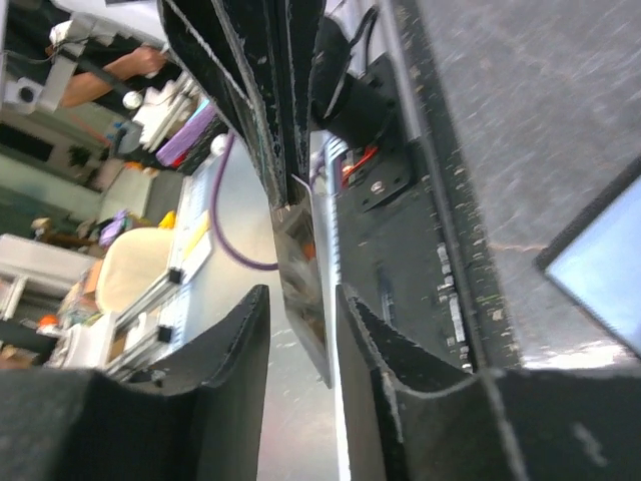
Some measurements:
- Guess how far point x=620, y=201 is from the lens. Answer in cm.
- 25.2 cm
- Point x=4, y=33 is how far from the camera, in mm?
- 516 mm
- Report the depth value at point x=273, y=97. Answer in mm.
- 131 mm
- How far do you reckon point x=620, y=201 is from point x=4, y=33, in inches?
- 26.1 in
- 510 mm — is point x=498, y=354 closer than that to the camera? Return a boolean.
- true
